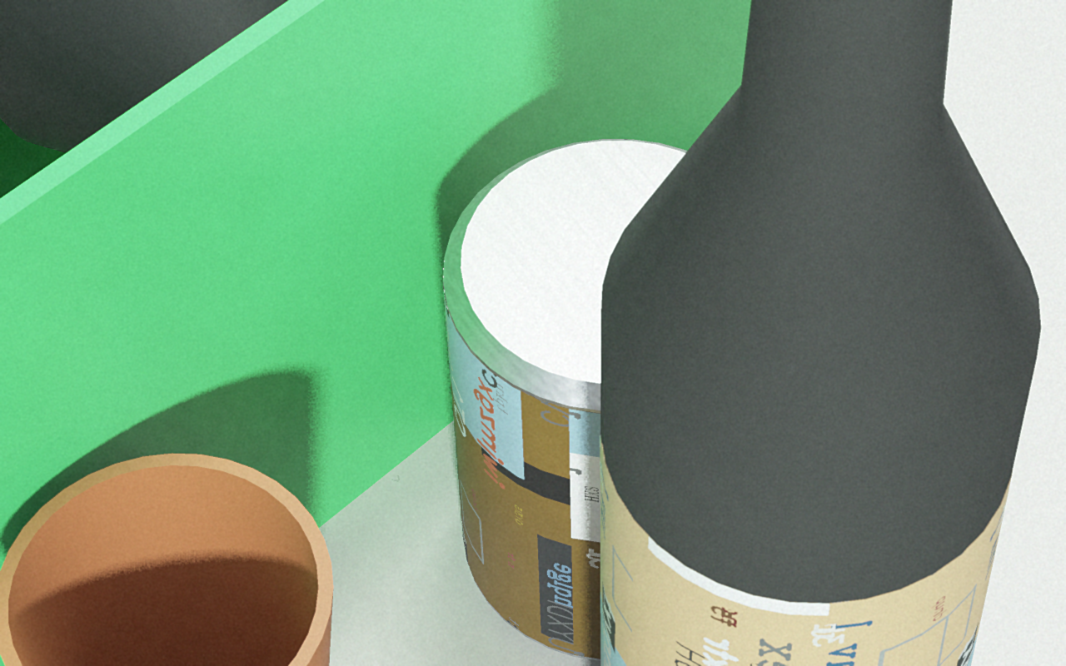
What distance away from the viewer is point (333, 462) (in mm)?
645

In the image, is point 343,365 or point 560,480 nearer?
point 560,480

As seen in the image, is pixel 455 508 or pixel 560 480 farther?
pixel 455 508

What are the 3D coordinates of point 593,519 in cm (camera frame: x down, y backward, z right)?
(4.0, -58.2, 1.3)

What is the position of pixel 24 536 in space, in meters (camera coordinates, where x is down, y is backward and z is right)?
(0.042, -0.547, -0.104)

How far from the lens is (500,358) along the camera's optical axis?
555 millimetres

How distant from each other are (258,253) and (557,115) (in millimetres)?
93

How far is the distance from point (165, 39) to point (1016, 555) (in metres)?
0.240

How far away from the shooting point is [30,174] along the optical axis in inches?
28.60

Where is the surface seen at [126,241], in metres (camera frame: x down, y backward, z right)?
(-0.018, -0.531, -0.081)

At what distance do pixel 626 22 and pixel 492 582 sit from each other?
13.5 centimetres

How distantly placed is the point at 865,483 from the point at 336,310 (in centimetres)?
19.5

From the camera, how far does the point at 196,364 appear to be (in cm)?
57.6

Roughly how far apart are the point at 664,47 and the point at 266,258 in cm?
12.6

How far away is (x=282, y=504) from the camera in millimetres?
551

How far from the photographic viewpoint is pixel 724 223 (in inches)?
16.78

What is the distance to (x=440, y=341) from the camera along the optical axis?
649 mm

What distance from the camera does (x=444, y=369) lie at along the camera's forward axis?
2.160 ft

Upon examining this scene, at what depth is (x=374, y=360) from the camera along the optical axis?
631mm

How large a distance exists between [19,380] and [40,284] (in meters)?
0.024

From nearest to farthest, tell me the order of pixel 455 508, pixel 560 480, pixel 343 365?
1. pixel 560 480
2. pixel 343 365
3. pixel 455 508

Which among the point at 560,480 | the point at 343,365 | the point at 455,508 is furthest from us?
the point at 455,508
